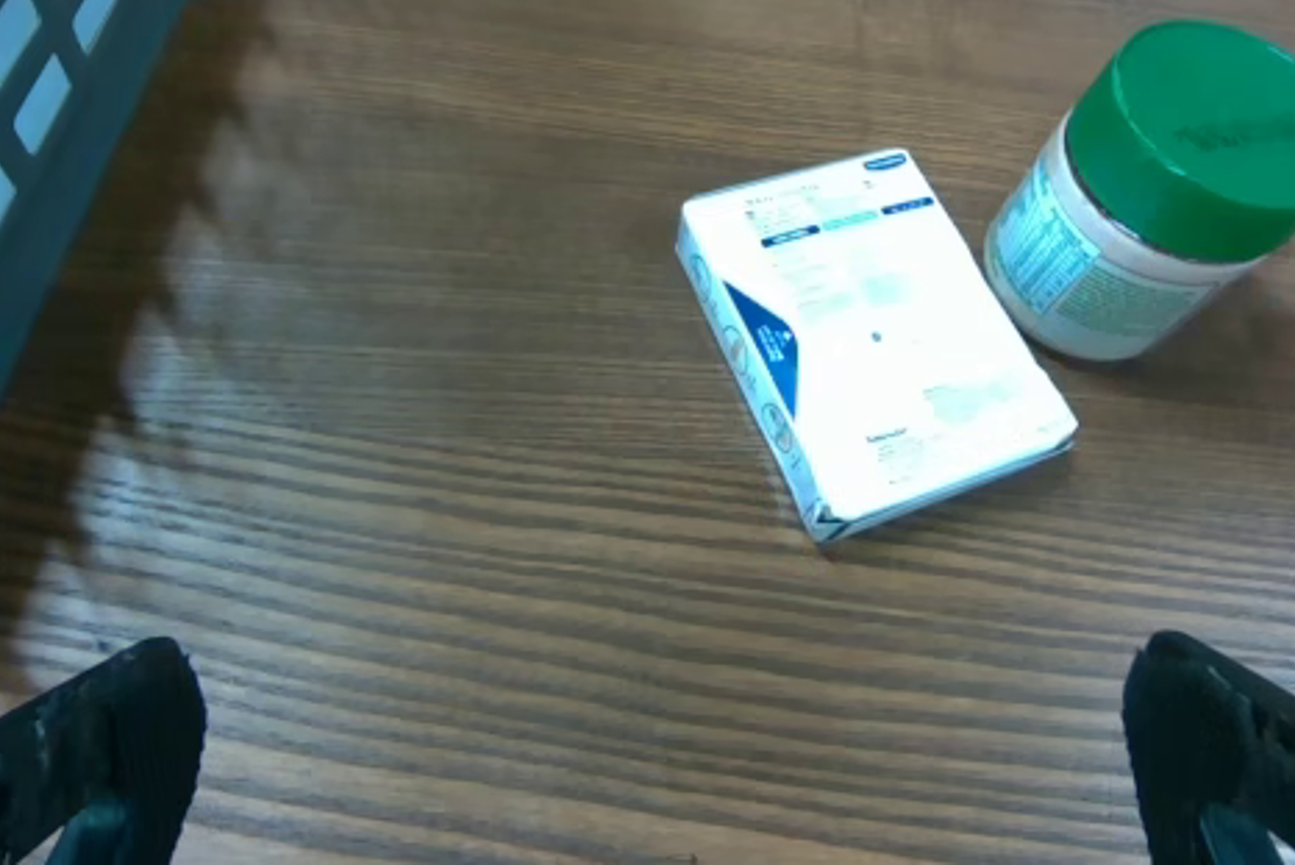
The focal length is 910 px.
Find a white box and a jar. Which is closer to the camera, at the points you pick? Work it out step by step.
White box: pixel (904, 401), depth ≈ 25.3 cm
Jar: pixel (1201, 154), depth ≈ 22.6 cm
Compare the depths: 22.6 < 25.3
Closer to the camera: jar
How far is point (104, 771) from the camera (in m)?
0.078
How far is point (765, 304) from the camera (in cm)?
26.3
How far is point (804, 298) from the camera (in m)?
0.264
